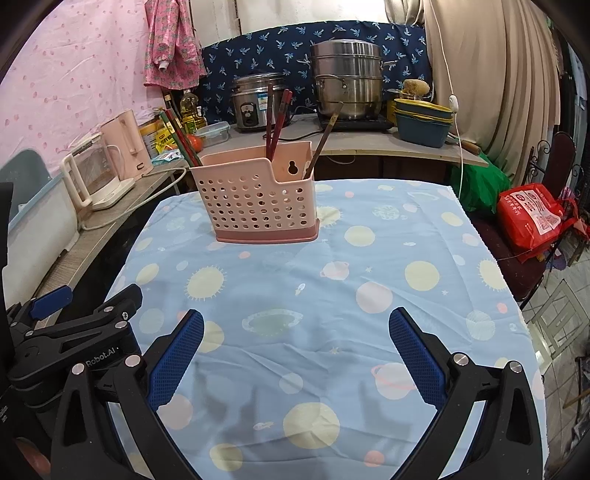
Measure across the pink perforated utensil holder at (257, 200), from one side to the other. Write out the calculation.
Actual span ≈ 16.1 cm
Edge pixels: (250, 147), (260, 243)
Span in pixels = √((260 − 250)² + (243 − 147)²) = 97 px
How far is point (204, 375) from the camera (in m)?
0.220
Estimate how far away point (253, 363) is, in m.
0.229
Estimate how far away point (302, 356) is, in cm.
23.0
